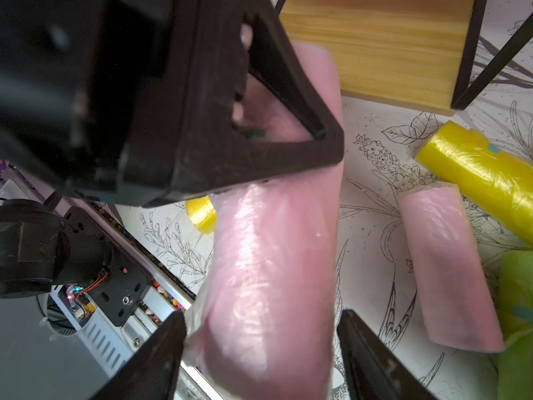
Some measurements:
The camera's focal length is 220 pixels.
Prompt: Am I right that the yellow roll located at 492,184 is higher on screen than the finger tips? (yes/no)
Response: Yes.

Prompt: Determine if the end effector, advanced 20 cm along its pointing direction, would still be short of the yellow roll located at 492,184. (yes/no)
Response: no

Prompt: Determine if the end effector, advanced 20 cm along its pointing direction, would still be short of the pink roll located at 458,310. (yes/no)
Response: no

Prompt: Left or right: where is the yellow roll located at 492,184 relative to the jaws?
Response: Right, that's it.

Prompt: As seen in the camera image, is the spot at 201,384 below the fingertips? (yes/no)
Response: Yes.

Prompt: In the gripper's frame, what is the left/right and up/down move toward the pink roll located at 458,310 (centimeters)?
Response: Shift 16.8 cm right and 8.0 cm down.

